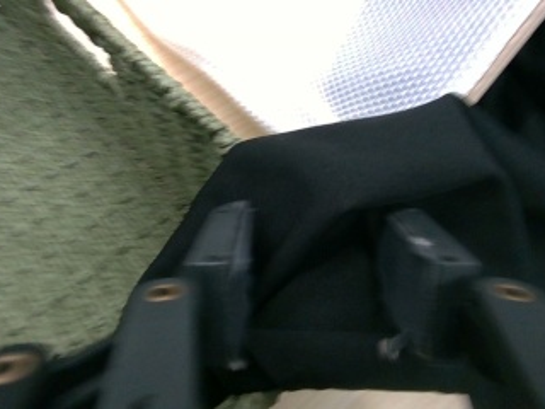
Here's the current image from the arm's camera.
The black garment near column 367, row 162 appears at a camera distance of 9.6 cm.
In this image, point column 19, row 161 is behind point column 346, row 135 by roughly 13.3 cm.
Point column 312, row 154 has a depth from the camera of 10.0 cm.
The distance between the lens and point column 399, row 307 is 8.4 cm.
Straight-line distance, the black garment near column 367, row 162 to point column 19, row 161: 23.8 cm.
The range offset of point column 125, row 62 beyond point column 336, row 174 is 10.9 cm.
